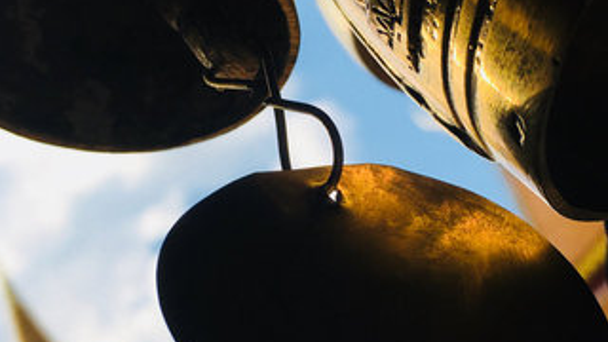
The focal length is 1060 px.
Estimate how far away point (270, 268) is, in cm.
21.1
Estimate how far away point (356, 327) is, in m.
0.214
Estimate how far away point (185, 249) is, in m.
0.208
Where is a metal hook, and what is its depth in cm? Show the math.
Location: (282, 124)
Endpoints: (206, 75), (341, 198)
Size in the image = √((341 − 206)² + (198 − 75)²) = 183 px
Real size ≈ 3.8 cm
Distance from the camera = focal length × real size ÷ size in the image = 1060 × 3.8 ÷ 183 = 22.0 cm
